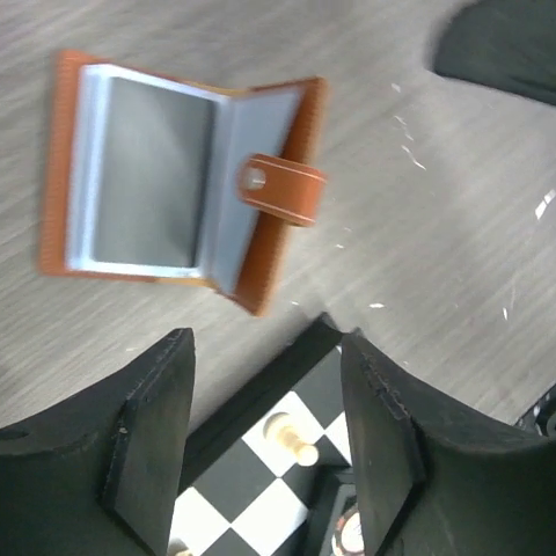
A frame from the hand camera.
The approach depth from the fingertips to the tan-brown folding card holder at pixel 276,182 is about 0.079 metres.
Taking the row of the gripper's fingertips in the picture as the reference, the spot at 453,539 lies below it.
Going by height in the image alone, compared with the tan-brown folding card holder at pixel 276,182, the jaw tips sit lower.
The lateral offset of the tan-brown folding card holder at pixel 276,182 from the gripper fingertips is 0.004 metres to the right.
